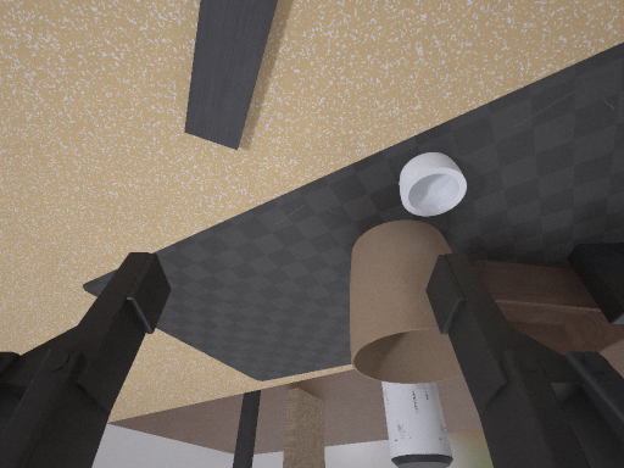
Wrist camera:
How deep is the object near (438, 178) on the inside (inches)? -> 0.6 inches.
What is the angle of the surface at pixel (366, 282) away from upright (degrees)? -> 4°.
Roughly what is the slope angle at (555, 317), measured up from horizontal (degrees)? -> 0°.
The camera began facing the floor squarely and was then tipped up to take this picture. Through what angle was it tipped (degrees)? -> 47°.
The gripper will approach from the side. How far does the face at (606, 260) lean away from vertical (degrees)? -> 0°.
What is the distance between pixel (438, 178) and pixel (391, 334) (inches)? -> 4.2 inches.
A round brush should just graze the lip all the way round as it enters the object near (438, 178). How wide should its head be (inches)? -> 1.2 inches.
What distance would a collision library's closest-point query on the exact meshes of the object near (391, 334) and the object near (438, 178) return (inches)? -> 0.8 inches.
